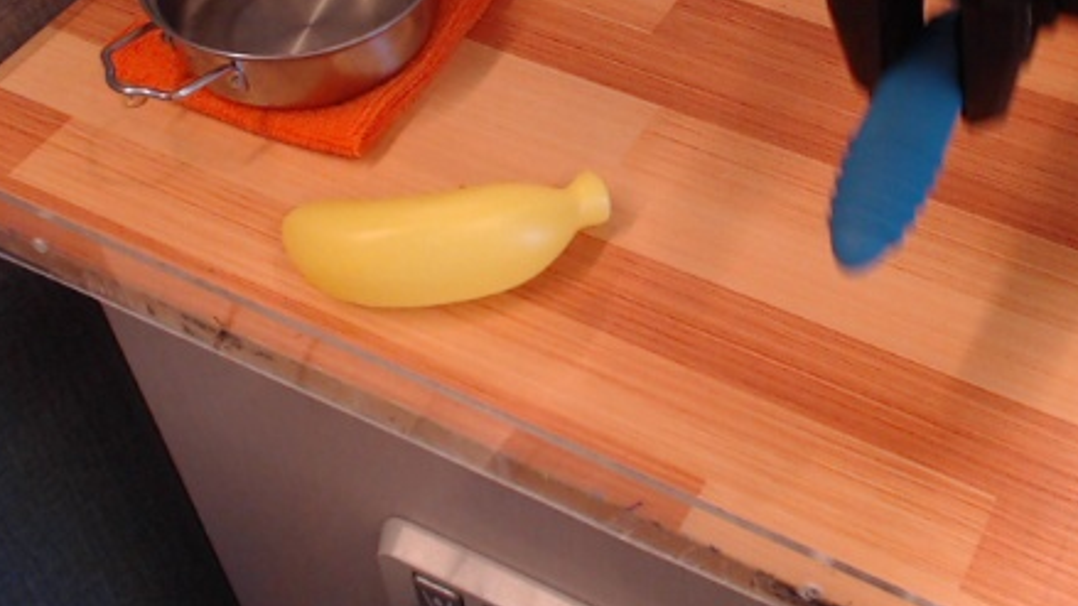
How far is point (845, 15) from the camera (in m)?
0.372
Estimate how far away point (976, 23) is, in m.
0.352
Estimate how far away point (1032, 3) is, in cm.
34.2
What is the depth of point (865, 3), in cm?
36.5
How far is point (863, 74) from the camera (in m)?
0.389
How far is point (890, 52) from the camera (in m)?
0.391
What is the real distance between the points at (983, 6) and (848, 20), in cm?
3.9
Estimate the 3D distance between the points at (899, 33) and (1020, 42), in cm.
4.9
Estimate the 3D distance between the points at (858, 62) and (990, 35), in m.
0.043
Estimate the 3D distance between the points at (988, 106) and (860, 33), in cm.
3.7
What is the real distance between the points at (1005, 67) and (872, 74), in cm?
3.9
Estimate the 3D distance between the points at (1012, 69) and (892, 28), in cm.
3.9
